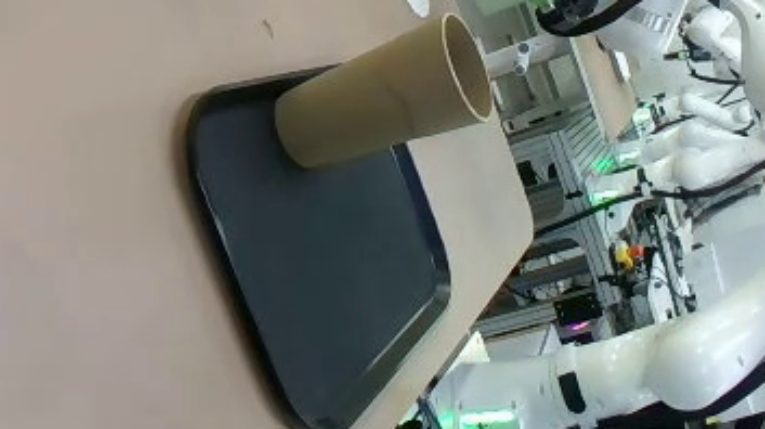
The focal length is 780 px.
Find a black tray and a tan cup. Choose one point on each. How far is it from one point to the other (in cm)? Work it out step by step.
Black tray: at (323, 293), depth ≈ 61.1 cm
Tan cup: at (389, 85), depth ≈ 55.8 cm
Gap across the image ≈ 16.6 cm
Depth gap = 61.1 − 55.8 = 5.3 cm
Straight-line distance = √(gap across the image² + depth gap²) = √(16.6² + 5.3²) = 17.4 cm
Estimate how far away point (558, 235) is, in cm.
263.4
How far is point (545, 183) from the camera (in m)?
2.542
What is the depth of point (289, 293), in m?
0.566
